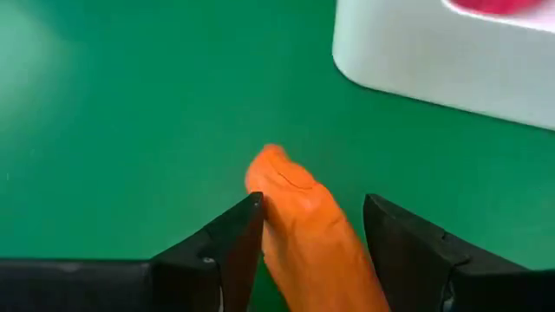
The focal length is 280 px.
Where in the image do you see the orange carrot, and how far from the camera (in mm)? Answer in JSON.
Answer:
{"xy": [309, 226], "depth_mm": 100}

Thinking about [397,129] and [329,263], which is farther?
[397,129]

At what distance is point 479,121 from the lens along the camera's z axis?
0.154 metres

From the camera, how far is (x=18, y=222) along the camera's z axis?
0.128m

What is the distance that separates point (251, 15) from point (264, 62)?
0.040 meters

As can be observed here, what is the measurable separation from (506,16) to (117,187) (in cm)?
23.1

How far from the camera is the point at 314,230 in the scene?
0.325 feet

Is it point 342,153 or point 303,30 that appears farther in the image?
point 303,30

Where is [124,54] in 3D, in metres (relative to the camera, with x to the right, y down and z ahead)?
(-0.093, -0.063, 0.167)

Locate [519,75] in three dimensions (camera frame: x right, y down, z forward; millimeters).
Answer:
(102, -35, 119)

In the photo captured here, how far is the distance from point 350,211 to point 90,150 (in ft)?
0.441

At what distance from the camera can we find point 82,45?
0.555 ft

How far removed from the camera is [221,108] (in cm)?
15.4

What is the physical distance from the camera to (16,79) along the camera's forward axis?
0.159 meters

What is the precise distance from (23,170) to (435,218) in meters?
0.203

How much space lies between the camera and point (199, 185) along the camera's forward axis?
137 mm

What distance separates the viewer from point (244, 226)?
0.078m

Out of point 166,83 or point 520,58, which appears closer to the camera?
point 520,58
